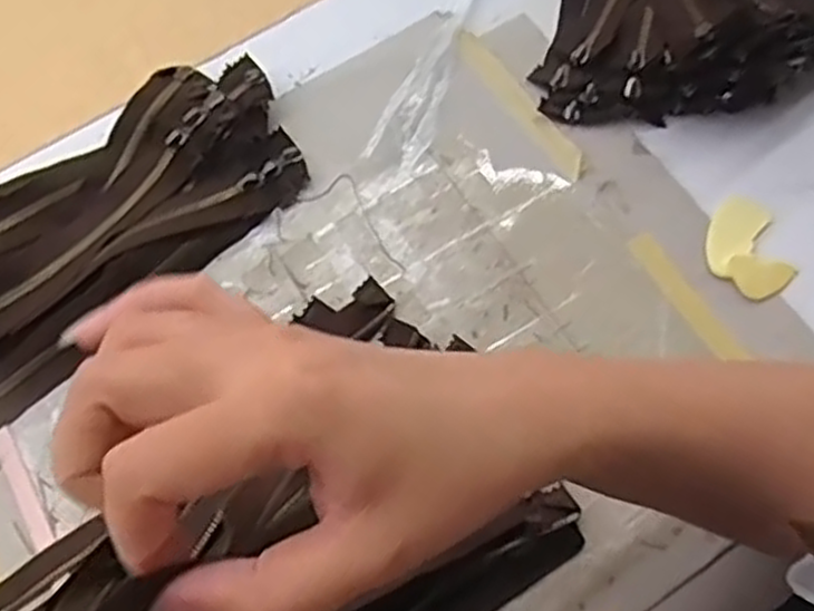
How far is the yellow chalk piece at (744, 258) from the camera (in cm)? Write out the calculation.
Opposite edges: (721, 203), (767, 299)
Real span ≈ 6.3 cm
Apparent span = √((767 - 721)² + (299 - 203)²) = 106 px
Focal length ≈ 850 px
Distance = focal length · real span / apparent span = 850 · 6.3 / 106 = 50.5 cm
